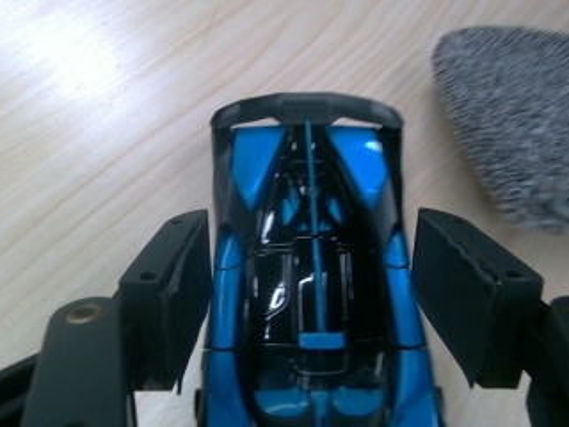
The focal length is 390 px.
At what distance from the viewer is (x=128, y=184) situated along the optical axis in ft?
0.528

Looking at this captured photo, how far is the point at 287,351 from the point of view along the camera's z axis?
0.094 meters

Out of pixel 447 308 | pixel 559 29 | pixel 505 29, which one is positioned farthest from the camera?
pixel 559 29

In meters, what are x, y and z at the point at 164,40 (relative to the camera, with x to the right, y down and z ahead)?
(-0.065, -0.094, 0.206)

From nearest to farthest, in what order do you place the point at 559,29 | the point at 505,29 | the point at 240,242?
the point at 240,242, the point at 505,29, the point at 559,29

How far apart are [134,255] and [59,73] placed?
11.3 centimetres

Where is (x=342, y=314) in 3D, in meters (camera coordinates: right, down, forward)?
(0.014, 0.025, 0.097)

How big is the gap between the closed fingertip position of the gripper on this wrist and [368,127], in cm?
4.3

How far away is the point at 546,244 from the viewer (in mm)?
154

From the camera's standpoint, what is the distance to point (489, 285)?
0.069 meters

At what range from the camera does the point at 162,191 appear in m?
0.160

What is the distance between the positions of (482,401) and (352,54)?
168 millimetres

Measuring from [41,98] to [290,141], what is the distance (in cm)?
13.6

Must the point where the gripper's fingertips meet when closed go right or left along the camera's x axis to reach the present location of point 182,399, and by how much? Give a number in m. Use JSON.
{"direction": "left", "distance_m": 0.040}

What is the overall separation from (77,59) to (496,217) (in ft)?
0.703

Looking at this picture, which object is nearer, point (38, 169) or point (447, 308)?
point (447, 308)

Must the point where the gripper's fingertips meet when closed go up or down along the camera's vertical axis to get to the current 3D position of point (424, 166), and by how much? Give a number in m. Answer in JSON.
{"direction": "up", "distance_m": 0.028}

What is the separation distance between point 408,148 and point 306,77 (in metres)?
0.063

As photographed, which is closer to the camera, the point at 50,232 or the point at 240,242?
the point at 240,242

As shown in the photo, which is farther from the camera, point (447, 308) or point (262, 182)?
point (262, 182)

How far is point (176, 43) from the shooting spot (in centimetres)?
20.5

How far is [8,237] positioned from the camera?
5.78 inches

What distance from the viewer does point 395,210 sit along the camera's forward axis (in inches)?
4.59

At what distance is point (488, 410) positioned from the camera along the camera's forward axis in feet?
0.407

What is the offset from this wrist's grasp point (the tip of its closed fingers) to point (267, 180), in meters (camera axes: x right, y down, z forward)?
(-0.012, -0.018, 0.003)

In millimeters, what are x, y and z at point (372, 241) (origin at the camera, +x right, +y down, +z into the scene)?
(24, 7, 106)

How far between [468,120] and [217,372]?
0.130 m
